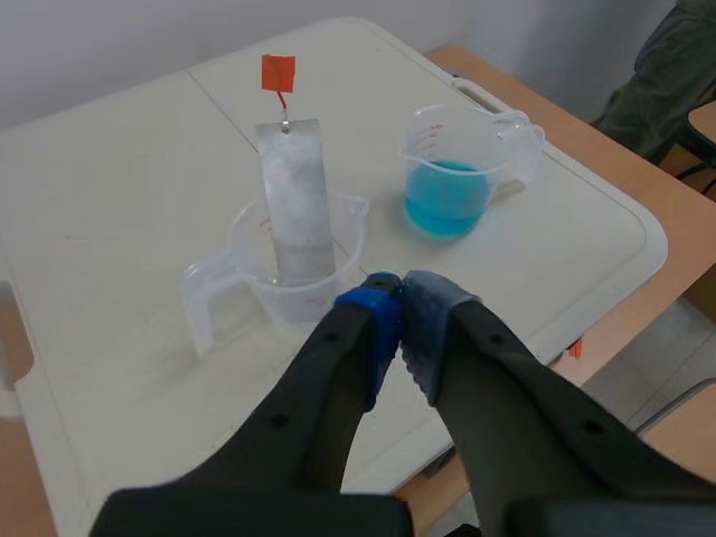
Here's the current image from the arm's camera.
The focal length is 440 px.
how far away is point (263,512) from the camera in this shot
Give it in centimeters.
Point (263,512) sits about 4.5 centimetres away.
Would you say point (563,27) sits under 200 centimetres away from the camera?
Yes.
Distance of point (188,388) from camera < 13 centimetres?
No.
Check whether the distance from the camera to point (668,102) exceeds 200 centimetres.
No.
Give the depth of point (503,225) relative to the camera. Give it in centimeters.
About 41.7 centimetres.
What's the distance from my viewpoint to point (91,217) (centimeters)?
Close to 41.9 centimetres.
